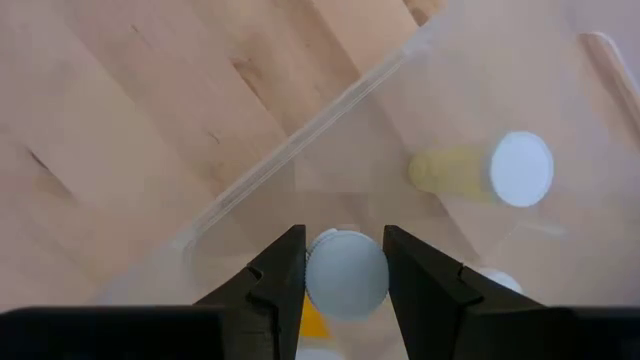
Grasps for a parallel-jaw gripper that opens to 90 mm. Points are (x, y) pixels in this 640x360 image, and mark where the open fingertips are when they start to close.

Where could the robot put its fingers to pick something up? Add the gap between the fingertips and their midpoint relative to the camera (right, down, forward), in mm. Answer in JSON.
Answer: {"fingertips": [[463, 222], [467, 114]], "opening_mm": 48, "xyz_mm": [65, -6, 142]}

